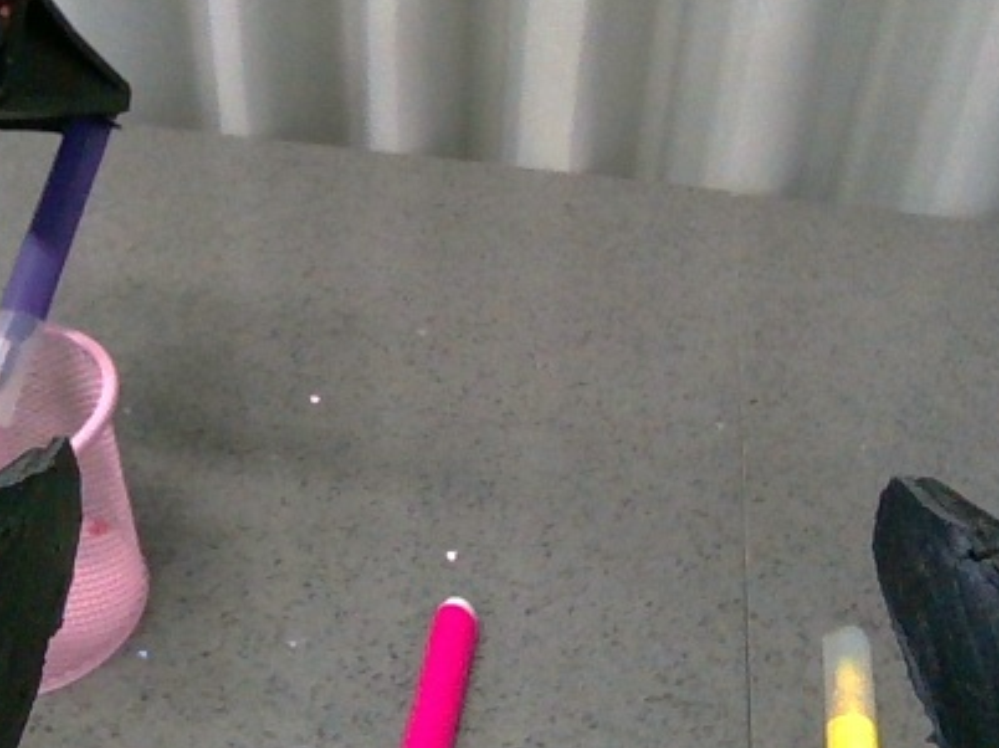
If you widened the canvas to add room next to the pink pen at <441, 689> on the side away from the purple pen at <43, 254>, which edge would you extend, left or right?
Right.

Should a rope on the purple pen at <43, 254> be pulled leftwards to centre it in the frame?
No.

